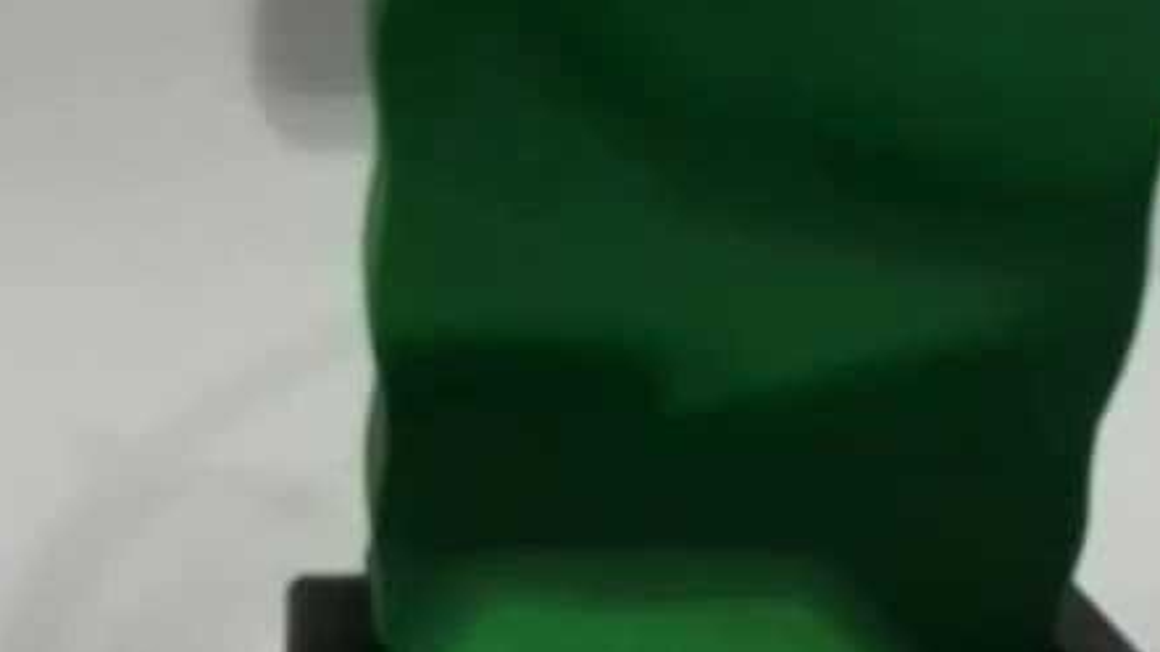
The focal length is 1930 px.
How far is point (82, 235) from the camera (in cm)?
29.9
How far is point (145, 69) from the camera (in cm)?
28.5
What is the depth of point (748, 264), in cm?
13.8
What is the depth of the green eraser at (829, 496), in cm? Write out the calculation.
Actual size ≈ 5.4 cm
Edges: (373, 486), (1088, 503)
Apparent size = √((1088 - 373)² + (503 - 486)²) = 715 px
Depth = focal length · actual size / apparent size = 1930 · 5.4 / 715 = 14.6 cm
